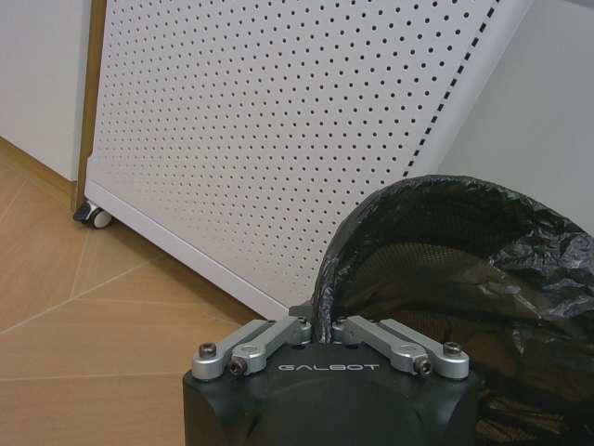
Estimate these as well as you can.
which one closer to camera, point 303,23 or point 124,136?

point 303,23

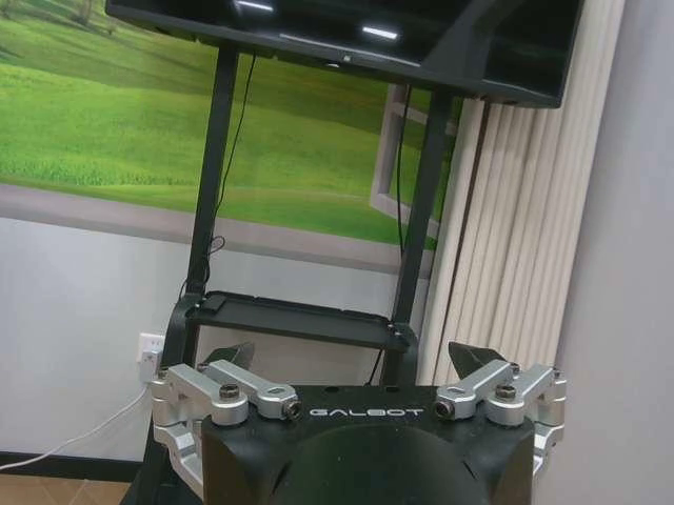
which one closer to camera, point 354,271 or point 332,39?

point 332,39

